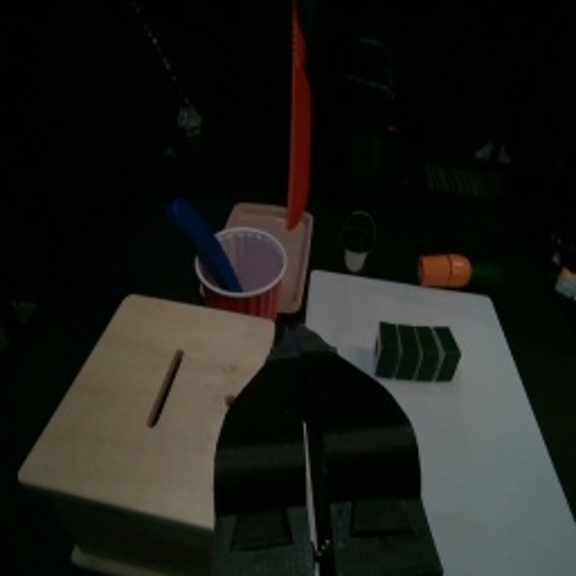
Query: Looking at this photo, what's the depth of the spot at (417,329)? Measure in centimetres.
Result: 43 cm
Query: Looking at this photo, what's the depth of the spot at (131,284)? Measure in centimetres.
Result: 52 cm
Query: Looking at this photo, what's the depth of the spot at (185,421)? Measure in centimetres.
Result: 25 cm
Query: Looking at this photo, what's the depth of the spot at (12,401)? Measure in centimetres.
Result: 39 cm
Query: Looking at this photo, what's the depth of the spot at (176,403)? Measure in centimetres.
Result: 26 cm
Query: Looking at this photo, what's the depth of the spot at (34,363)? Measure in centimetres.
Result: 43 cm
